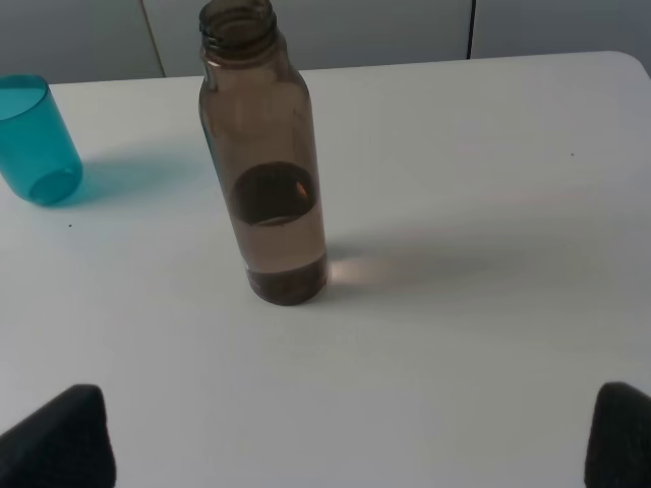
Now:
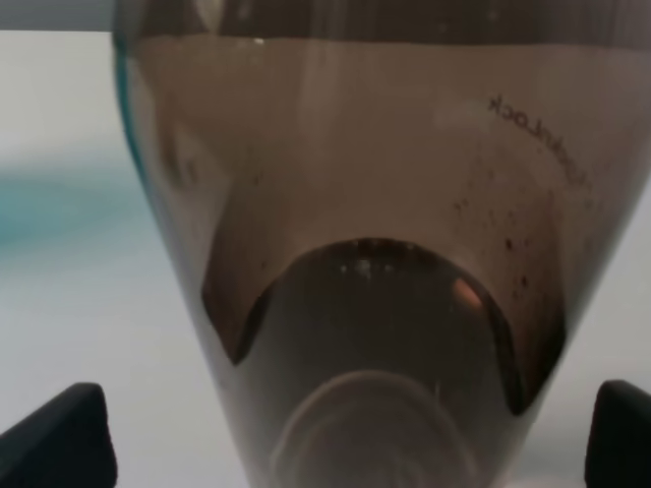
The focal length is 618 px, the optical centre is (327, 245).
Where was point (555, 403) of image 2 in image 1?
[354, 217]
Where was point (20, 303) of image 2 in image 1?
[106, 205]
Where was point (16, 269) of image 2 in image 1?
[100, 192]
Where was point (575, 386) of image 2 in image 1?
[363, 211]
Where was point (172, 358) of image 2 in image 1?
[183, 219]
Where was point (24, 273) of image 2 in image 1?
[104, 193]
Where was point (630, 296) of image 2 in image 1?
[394, 173]
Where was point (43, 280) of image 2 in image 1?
[114, 195]
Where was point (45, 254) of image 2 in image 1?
[112, 184]
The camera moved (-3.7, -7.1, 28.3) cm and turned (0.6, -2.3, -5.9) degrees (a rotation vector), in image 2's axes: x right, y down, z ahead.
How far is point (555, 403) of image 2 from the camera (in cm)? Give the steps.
In image 1: (354, 217)
Lens distortion: small
Without the rotation = (354, 217) rotated by (-0.6, 2.3, 5.9) degrees = (381, 228)
Disparity in y = 228 − 403 = -175 px
Pixels from centre = 228 − 245 = -17 px
Depth = (focal length × move down − pixels from centre × move ahead) ÷ disparity = (618 × (-7.1) − (-17) × 28.3) ÷ (-175) = (-4387.8 − (-481.1)) ÷ (-175) = -3906.7 ÷ (-175) = 22.3 cm
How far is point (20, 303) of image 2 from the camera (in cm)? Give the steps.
In image 1: (106, 205)
Lens distortion: small
Without the rotation = (106, 205) rotated by (-0.6, 2.3, 5.9) degrees = (139, 191)
Disparity in x = 139 − 20 = 119 px
Pixels from centre = 139 − 327 = -188 px
Depth = (focal length × move right − pixels from centre × move ahead) ÷ disparity = (618 × (-3.7) − (-188) × 28.3) ÷ 119 = (-2286.6 − (-5320.4)) ÷ 119 = 3033.8 ÷ 119 = 25.5 cm
